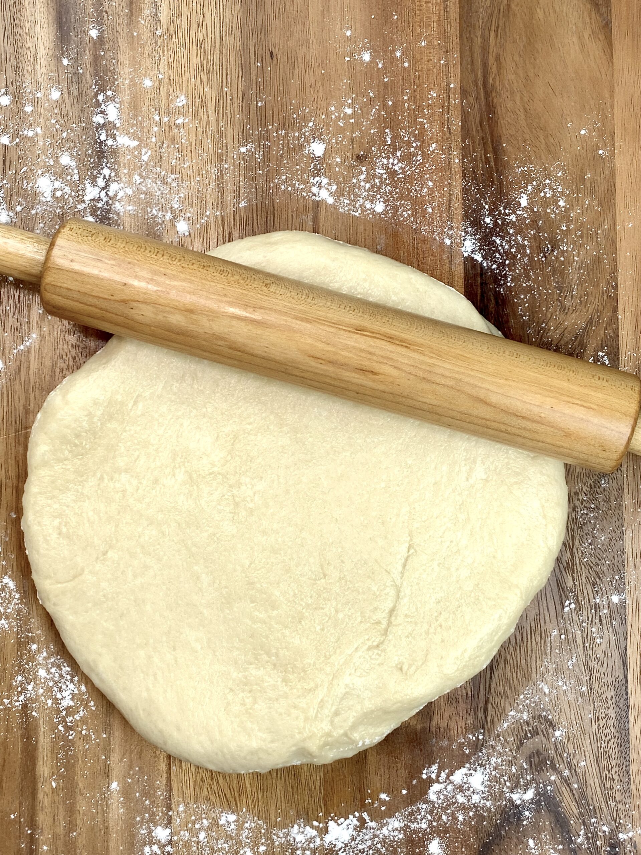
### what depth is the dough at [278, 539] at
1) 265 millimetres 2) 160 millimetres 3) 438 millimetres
3

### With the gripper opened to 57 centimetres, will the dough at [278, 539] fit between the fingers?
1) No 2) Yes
2

